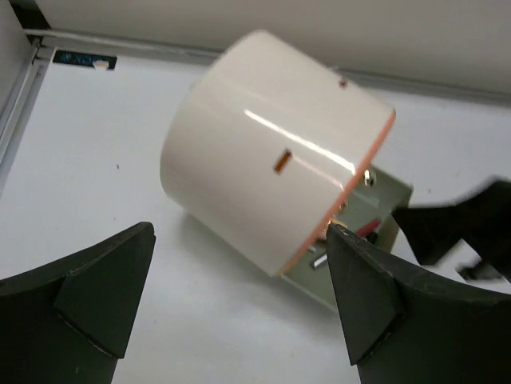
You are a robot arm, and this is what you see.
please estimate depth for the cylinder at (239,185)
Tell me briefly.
It's roughly 0.282 m from the lens.
